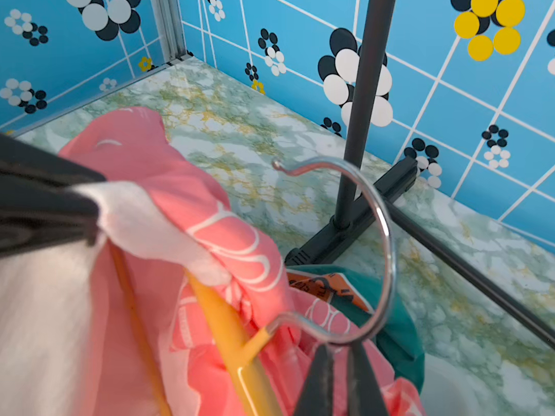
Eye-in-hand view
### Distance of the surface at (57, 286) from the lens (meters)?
0.109 m.

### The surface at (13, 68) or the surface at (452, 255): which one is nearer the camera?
The surface at (452, 255).

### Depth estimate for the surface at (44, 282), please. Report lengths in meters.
0.108 m.

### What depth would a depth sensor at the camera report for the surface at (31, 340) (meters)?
0.113 m.

